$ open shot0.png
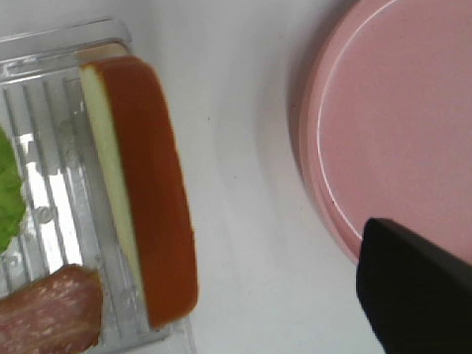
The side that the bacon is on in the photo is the left.
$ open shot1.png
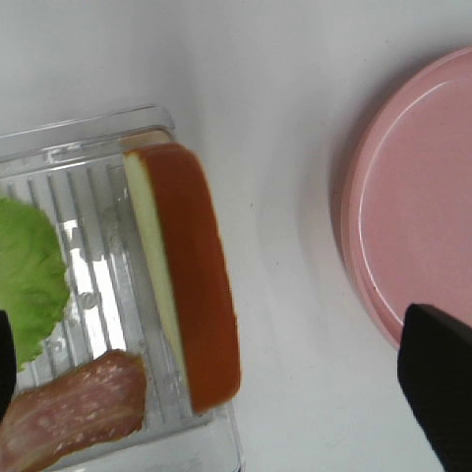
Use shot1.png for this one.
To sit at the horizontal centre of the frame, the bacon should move right.
